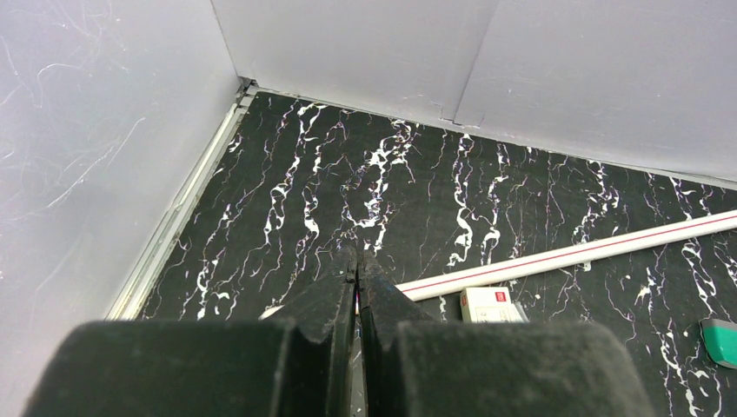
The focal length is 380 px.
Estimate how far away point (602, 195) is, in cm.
57.7
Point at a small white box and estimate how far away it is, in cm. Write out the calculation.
Pixel: (487, 307)
Edge pixels: (461, 304), (513, 304)
Size in the image = 513 - 461 = 52 px
Actual size ~ 6.2 cm
Depth = focal length * actual size / size in the image = 380 * 6.2 / 52 = 45.3 cm
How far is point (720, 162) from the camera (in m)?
0.577
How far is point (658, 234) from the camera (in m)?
0.519
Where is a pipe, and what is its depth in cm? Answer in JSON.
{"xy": [502, 271], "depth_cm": 48.7}
